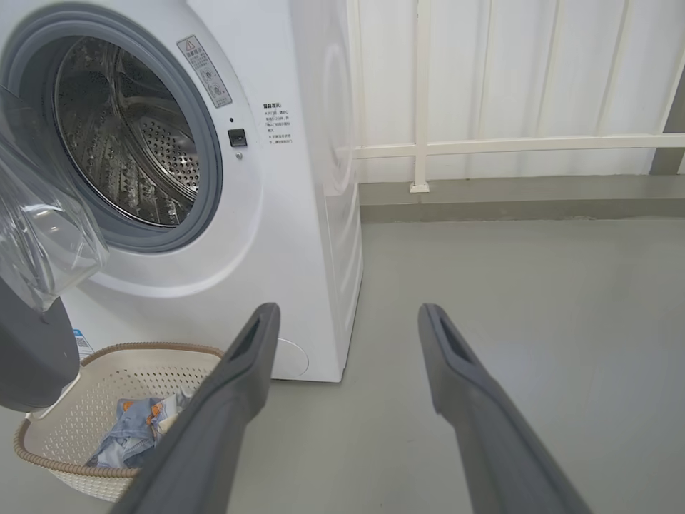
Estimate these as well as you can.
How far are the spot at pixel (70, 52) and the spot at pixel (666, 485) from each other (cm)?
roughly 99.8 centimetres
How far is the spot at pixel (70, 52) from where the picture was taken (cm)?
48.3 centimetres or so.
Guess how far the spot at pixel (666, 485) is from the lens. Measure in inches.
Its depth is about 16.9 inches.
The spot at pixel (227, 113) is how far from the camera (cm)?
Roughly 42.4 centimetres from the viewpoint.
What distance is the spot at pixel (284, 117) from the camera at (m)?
It's 0.403 metres away.
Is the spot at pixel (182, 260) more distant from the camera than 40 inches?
no
